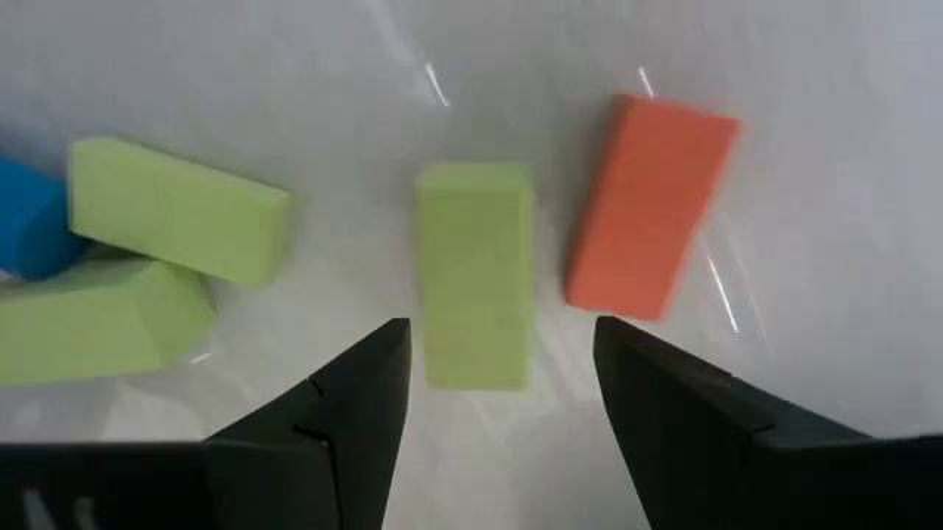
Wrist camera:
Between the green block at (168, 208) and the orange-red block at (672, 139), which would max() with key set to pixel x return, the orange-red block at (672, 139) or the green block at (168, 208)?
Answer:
the orange-red block
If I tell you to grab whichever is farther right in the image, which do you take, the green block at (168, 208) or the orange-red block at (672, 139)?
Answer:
the orange-red block
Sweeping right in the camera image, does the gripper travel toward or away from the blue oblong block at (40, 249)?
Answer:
away from
